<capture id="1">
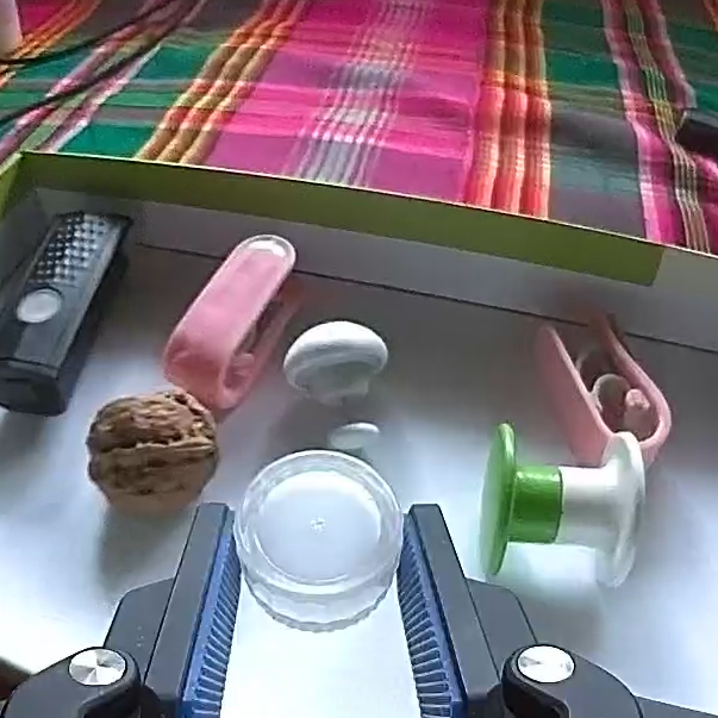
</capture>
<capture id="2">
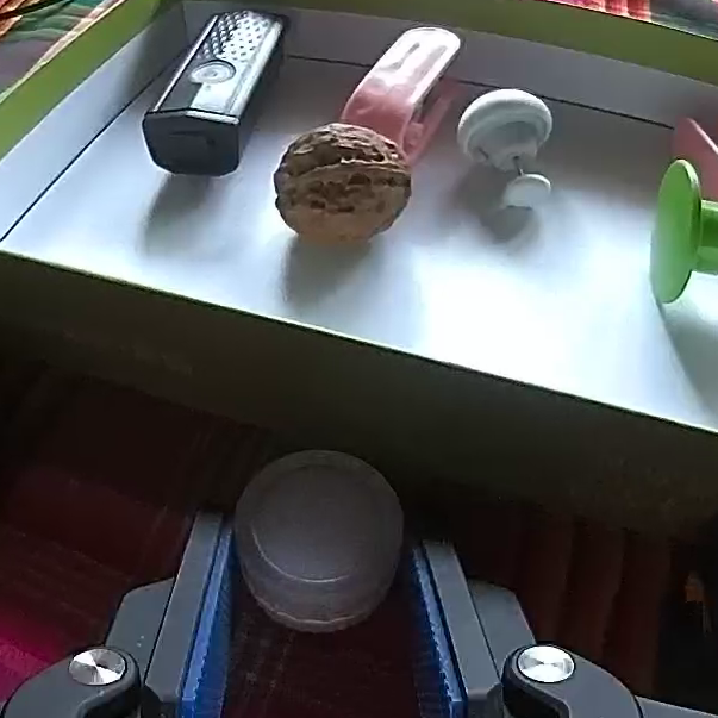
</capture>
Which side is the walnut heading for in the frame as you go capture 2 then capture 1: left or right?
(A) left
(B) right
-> A
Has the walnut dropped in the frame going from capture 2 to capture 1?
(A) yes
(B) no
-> A
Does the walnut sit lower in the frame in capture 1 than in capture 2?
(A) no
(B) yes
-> B
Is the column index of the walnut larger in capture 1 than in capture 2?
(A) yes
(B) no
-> B
